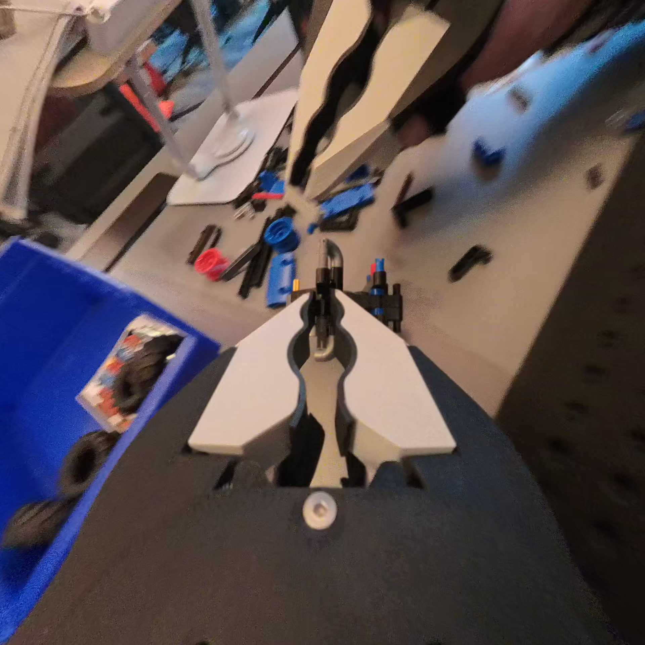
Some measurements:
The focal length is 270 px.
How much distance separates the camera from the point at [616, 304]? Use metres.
About 0.147m.

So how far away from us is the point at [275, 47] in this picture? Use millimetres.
That's 539mm.

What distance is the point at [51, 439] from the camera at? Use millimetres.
Somewhere near 290mm.

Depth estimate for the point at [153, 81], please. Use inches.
It's 118.0in away.

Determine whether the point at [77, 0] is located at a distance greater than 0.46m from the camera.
no

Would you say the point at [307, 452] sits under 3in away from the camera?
no

